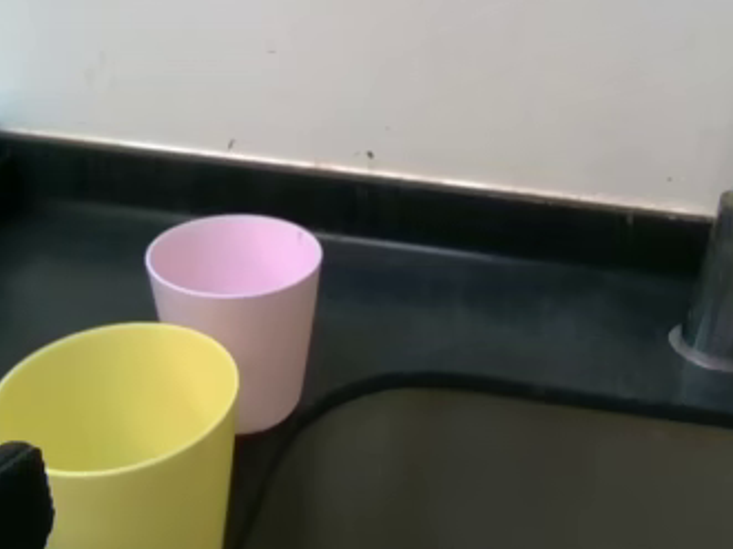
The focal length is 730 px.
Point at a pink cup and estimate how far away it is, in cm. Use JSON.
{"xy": [233, 262], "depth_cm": 35.4}
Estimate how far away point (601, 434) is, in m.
0.38
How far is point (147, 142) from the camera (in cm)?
52.7
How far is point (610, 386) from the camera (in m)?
0.39
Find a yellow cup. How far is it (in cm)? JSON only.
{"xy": [120, 399], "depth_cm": 27.3}
